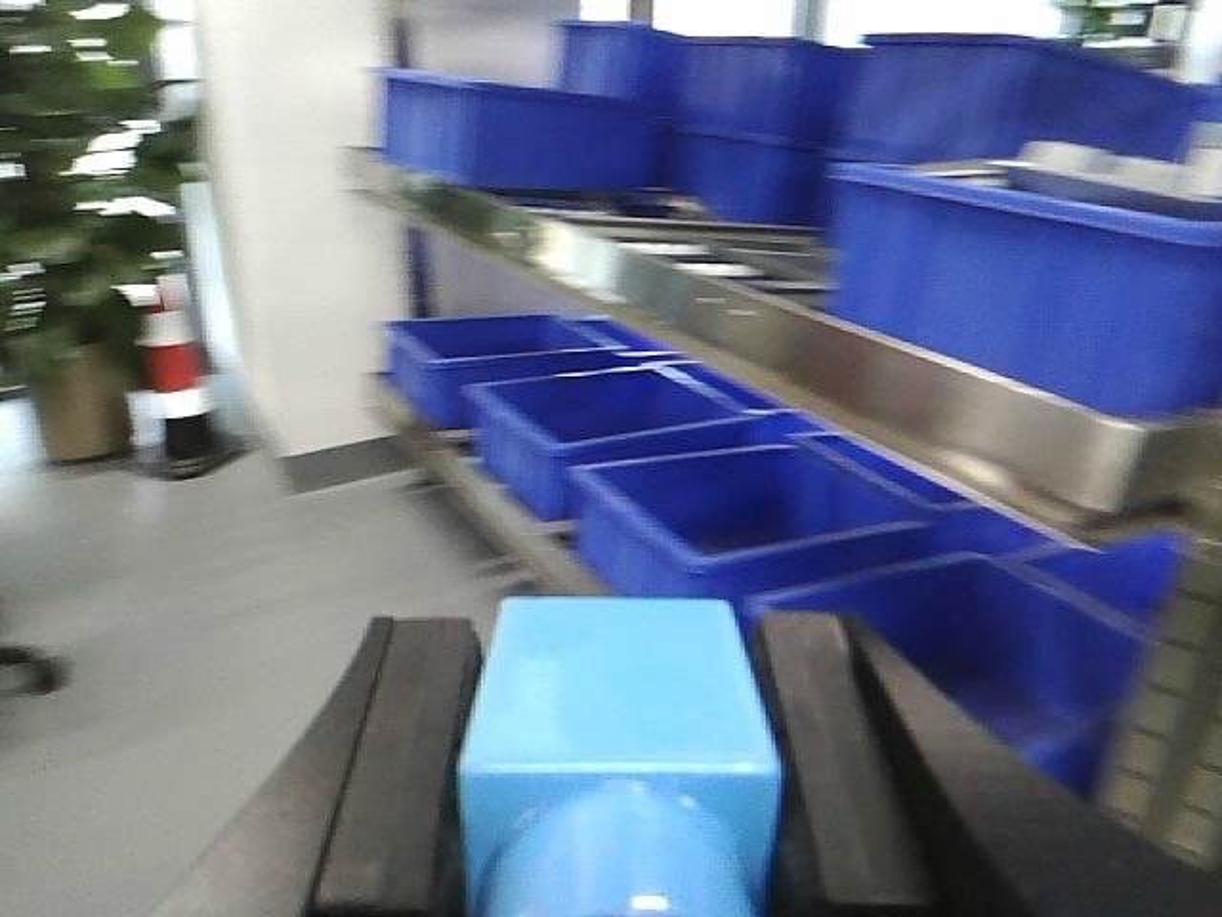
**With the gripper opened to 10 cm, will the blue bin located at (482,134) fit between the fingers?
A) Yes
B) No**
B

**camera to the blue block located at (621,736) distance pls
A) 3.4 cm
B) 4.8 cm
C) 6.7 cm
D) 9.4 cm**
D

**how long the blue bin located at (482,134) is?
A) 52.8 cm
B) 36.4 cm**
A

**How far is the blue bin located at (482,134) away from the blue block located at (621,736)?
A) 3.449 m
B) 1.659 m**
B

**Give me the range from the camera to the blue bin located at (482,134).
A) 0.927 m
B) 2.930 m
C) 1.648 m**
C

